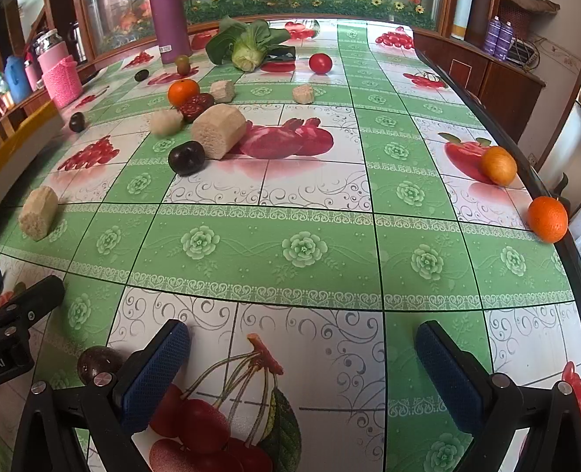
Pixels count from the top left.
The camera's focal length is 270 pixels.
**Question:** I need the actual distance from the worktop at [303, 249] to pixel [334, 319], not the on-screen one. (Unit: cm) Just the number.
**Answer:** 4.1

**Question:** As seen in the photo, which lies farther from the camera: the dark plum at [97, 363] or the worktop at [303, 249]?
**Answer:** worktop

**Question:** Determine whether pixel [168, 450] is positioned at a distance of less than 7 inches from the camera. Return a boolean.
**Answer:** True

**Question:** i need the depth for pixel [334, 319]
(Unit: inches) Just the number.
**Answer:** 4.5

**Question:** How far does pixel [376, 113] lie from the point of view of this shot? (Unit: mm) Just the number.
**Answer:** 231

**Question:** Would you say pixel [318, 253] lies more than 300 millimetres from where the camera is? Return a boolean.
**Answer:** False

